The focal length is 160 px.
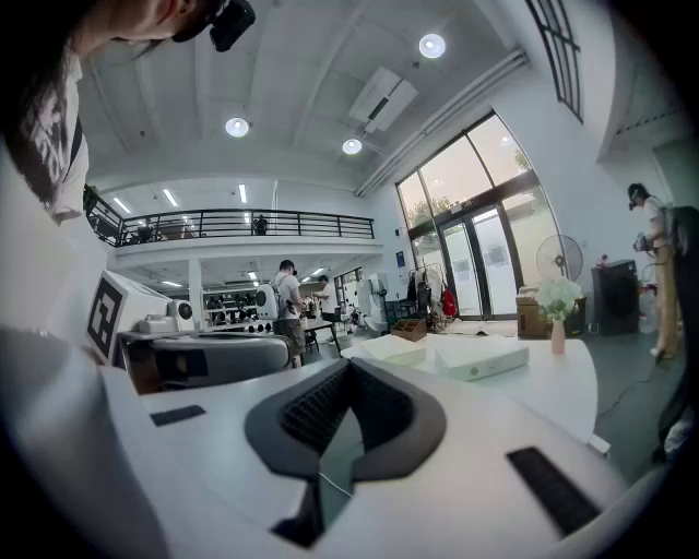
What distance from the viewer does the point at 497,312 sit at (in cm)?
264.5

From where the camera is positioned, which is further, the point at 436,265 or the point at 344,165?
the point at 344,165

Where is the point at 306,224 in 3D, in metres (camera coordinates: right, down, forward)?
(-1.195, -1.409, 4.439)

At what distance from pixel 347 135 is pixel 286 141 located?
1.850 metres

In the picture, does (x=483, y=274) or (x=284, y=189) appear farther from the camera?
(x=284, y=189)

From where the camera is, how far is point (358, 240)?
15.854 feet

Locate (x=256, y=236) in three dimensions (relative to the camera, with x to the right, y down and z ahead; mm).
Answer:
(-2141, -877, 3454)

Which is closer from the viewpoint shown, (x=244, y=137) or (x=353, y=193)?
(x=244, y=137)

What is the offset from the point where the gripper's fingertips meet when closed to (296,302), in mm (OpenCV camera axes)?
(-611, 287, 1769)

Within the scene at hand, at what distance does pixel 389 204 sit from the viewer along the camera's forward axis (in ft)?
16.033

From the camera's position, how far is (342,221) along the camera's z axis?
5096 millimetres

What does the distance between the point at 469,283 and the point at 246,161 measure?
666.0cm

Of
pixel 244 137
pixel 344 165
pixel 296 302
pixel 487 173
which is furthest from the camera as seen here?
pixel 344 165

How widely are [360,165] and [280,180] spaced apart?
2.952 meters

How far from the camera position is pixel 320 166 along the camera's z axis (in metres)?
4.883

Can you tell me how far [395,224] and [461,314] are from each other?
3.071m

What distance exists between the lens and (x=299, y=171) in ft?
14.868

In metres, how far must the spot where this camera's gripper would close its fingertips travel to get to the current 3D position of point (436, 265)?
4.237

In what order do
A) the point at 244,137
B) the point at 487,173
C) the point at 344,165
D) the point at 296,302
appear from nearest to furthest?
the point at 296,302 → the point at 487,173 → the point at 244,137 → the point at 344,165

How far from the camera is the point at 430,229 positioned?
12.979ft

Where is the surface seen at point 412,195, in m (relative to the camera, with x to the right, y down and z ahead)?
(1.898, -2.345, 4.460)

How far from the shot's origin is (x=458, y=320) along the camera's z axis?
3.397 m

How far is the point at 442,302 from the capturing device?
337.8cm

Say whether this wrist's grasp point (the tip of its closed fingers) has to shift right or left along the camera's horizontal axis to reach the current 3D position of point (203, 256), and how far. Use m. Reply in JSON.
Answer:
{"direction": "left", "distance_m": 3.151}

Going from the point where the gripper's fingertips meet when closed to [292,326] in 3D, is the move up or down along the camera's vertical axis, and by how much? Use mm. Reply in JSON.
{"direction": "down", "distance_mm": 578}

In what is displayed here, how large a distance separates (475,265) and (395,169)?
11.733 feet

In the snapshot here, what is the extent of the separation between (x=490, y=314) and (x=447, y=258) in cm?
164.4
